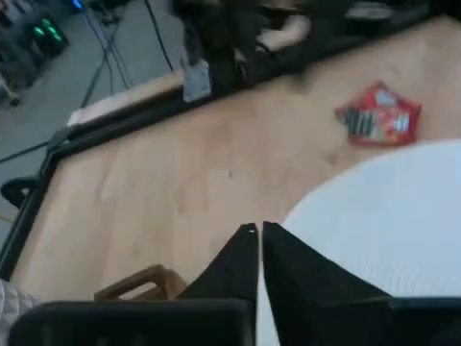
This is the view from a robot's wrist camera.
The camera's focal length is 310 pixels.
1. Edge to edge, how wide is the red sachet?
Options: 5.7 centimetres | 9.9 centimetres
9.9 centimetres
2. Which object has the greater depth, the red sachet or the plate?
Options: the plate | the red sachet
the red sachet
